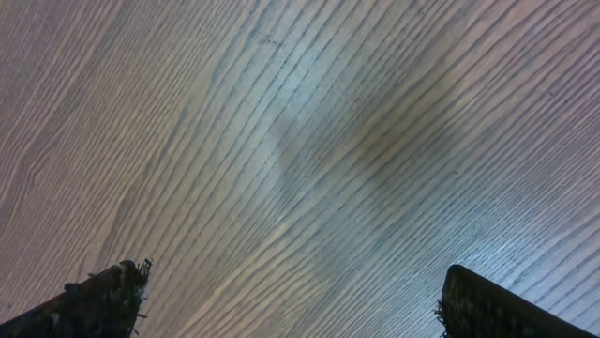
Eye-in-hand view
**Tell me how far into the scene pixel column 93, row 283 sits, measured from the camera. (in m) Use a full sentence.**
The range from the camera to pixel column 93, row 283 is 0.075 m.

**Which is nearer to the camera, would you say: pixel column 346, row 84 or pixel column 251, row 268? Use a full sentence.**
Measured from the camera, the closer of pixel column 346, row 84 and pixel column 251, row 268 is pixel column 346, row 84.

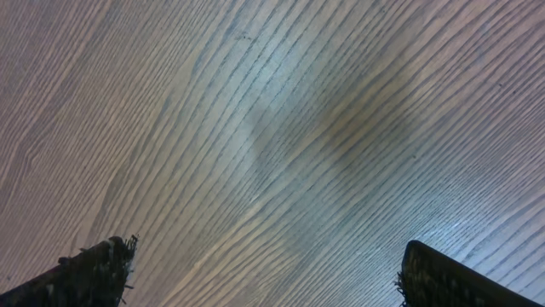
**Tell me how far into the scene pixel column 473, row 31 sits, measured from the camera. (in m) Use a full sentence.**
The range from the camera to pixel column 473, row 31 is 0.204 m.

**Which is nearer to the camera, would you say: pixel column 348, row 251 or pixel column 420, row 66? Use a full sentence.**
Measured from the camera, the closer of pixel column 348, row 251 and pixel column 420, row 66 is pixel column 420, row 66.

